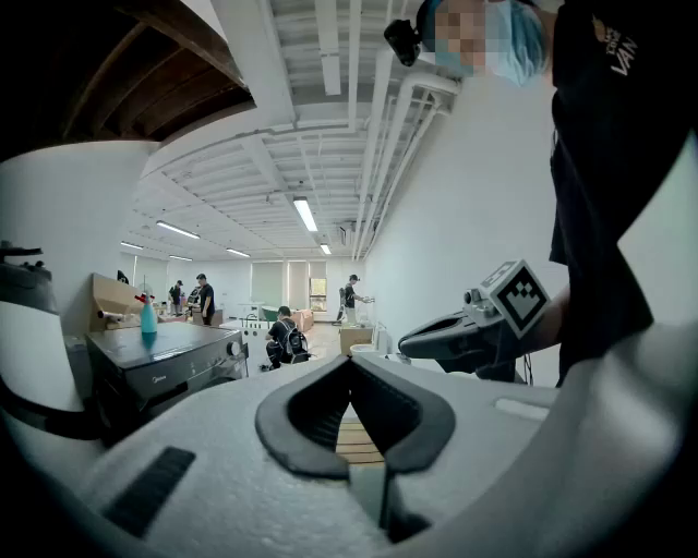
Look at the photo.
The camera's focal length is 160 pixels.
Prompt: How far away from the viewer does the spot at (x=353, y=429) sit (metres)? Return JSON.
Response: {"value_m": 1.14}

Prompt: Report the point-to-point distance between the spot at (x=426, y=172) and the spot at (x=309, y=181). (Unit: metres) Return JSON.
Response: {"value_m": 1.62}

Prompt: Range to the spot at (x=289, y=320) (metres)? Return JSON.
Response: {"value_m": 2.56}

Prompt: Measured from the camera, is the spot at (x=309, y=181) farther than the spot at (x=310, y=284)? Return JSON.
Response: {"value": false}

